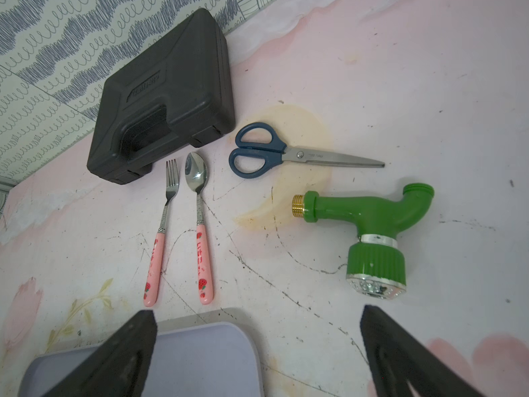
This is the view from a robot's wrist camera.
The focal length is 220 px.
In this photo, which edge of the pink-handled fork at 160,239 faces toward the green hose nozzle at 371,231: right or left? right
Seen from in front of a backlit sign showing this photo, does the pink-handled fork at 160,239 appear to the right or left of the green hose nozzle at 371,231? left
